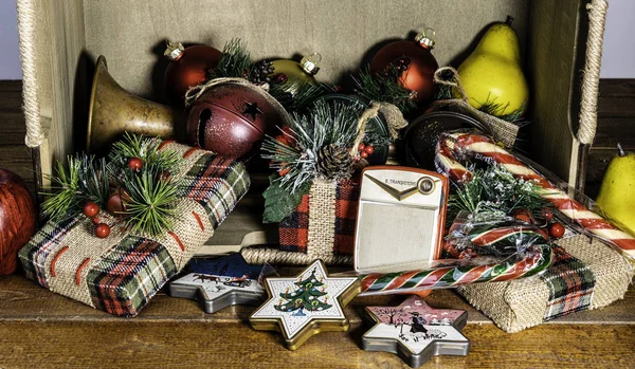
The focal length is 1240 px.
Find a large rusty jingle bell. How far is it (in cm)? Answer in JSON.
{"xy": [233, 118], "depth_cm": 123.6}
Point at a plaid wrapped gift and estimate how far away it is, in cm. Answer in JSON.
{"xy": [131, 254], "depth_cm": 112.7}
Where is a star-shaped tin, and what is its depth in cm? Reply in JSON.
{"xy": [305, 305], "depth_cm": 109.9}
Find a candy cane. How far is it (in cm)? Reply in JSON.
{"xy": [457, 275], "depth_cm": 111.1}
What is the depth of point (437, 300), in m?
1.150
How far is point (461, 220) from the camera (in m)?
1.159
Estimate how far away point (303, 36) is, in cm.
146.0
